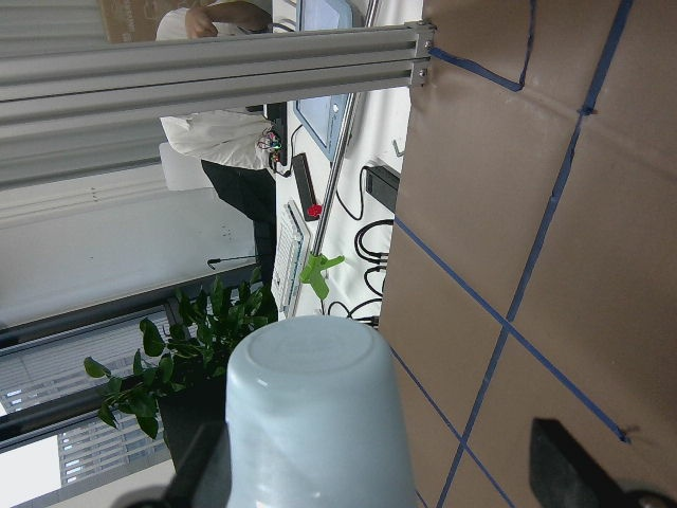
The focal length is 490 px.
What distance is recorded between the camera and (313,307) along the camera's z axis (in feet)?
4.47

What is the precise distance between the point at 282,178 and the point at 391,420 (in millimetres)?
1224

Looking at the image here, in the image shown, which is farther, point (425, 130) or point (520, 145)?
point (425, 130)

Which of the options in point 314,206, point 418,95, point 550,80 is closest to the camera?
point 550,80

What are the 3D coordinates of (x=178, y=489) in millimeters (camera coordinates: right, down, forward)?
(-37, 53, 111)

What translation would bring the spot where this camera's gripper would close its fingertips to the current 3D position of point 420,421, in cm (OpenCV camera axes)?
(12.0, 21.9, 65.2)

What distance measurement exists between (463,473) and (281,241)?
821mm

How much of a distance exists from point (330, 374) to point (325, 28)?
2.696 feet

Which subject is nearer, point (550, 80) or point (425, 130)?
point (550, 80)

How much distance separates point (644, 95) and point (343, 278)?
0.81 meters

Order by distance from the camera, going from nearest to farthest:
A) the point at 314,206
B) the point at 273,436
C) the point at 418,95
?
the point at 273,436 → the point at 418,95 → the point at 314,206

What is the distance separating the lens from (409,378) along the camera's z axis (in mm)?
808

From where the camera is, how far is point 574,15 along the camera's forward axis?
39.7cm

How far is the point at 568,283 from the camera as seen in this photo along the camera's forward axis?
1.539 ft

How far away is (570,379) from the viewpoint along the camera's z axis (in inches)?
19.56

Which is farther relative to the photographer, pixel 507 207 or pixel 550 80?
pixel 507 207

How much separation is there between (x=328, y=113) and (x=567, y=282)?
593 millimetres

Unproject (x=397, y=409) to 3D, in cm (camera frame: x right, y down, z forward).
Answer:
(1.9, 5.2, 16.6)

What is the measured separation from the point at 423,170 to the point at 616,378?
1.052 ft

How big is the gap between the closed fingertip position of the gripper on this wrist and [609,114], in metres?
0.35

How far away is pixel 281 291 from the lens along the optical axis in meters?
1.50

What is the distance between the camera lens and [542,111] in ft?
1.47

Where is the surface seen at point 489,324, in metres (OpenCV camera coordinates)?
(0.178, 0.084, 0.591)

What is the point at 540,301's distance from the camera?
0.51 meters

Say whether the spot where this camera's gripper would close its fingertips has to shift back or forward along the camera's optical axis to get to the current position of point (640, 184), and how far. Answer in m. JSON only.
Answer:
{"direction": "forward", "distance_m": 0.223}

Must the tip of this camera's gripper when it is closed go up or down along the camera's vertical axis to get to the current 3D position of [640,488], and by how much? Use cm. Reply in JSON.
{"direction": "down", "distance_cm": 16.0}

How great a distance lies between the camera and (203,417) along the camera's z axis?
1.02 metres
